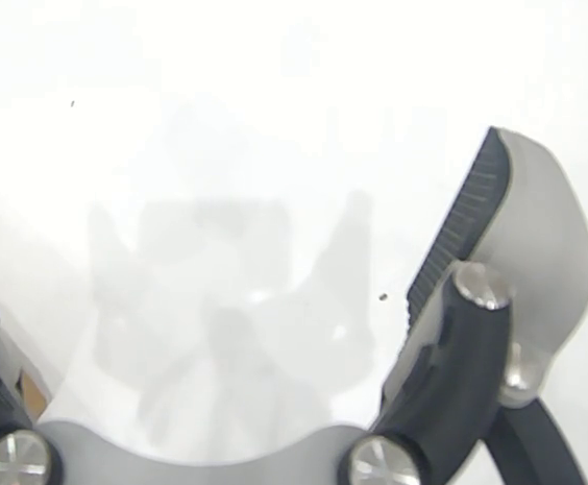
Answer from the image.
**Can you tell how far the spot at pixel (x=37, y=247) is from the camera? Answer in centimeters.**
approx. 22.2 cm

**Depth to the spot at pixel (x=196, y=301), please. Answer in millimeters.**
approx. 227 mm

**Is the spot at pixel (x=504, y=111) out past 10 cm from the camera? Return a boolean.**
true

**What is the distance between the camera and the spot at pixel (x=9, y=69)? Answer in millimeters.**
approx. 230 mm

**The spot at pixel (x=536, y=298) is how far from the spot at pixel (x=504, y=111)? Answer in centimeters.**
approx. 18.1 cm

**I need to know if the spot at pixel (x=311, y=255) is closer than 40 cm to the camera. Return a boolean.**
true

